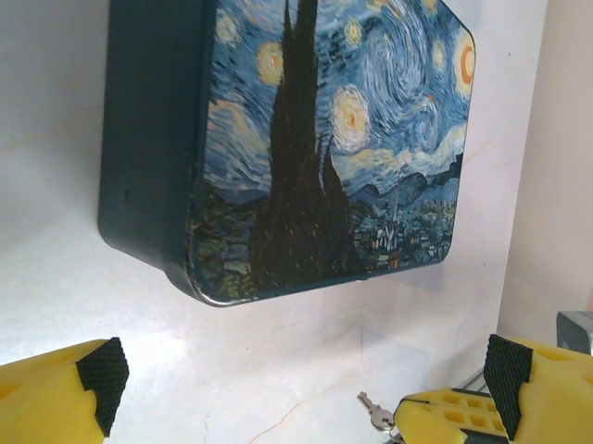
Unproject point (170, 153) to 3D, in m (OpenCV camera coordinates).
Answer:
(-0.033, -0.018, 0.094)

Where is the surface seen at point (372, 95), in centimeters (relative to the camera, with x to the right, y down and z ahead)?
(2.8, -4.8, 13.7)

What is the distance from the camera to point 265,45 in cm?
9.8

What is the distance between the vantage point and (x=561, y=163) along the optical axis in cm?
60.0

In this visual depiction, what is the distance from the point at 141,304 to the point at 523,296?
0.667 metres

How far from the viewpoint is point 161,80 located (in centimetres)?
10.1

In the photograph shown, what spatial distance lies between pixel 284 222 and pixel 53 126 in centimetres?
9.1

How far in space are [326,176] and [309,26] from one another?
0.046 metres

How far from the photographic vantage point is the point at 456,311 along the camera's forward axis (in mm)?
456

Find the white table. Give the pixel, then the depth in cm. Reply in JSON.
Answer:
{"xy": [278, 371], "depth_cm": 23.0}

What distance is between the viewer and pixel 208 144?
0.090 meters

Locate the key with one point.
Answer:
(374, 410)

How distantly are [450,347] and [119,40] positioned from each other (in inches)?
18.73

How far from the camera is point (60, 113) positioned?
12.9 centimetres

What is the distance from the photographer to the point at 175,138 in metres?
0.092

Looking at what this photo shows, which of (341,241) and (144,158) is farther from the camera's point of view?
(341,241)

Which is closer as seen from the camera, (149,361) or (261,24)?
(261,24)

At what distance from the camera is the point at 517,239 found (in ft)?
2.088

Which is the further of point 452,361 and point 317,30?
point 452,361
